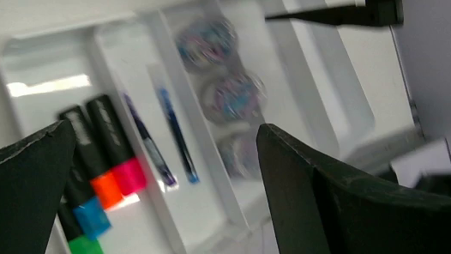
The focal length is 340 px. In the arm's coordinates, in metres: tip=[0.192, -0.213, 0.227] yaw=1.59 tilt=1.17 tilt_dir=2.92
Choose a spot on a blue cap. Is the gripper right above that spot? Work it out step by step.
Blue cap: at (90, 214)
Where the gripper would land: (65, 149)
Error right in the image ≈ 0.021 m
Error up in the image ≈ -0.057 m
Image right, in the arm's axes = (cos(yaw), sin(yaw)) = (cos(1.59), sin(1.59)) = (-0.019, 1.000)
Image up, in the arm's axes = (-sin(yaw), cos(yaw)) = (-1.000, -0.019)
Move = error right * image right + error up * image up = 0.021 * (-0.019, 1.000) + (-0.057) * (-1.000, -0.019) = (0.057, 0.022) m
Goal = tip + move = (0.192, -0.213) + (0.057, 0.022) = (0.249, -0.191) m
Length of the move = sqrt(0.057^2 + 0.022^2) = 0.061 m
Lined up (within 0.02 m)? 0.061 >= 0.02, so no
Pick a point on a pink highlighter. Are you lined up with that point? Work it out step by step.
Pink highlighter: at (126, 170)
Where the gripper would land: (65, 149)
Error right in the image ≈ 0.058 m
Error up in the image ≈ -0.019 m
Image right, in the arm's axes = (cos(yaw), sin(yaw)) = (cos(1.59), sin(1.59)) = (-0.019, 1.000)
Image up, in the arm's axes = (-sin(yaw), cos(yaw)) = (-1.000, -0.019)
Move = error right * image right + error up * image up = 0.058 * (-0.019, 1.000) + (-0.019) * (-1.000, -0.019) = (0.018, 0.058) m
Goal = tip + move = (0.192, -0.213) + (0.018, 0.058) = (0.210, -0.155) m
Length of the move = sqrt(0.018^2 + 0.058^2) = 0.061 m
Lined up (within 0.02 m)? 0.061 >= 0.02, so no
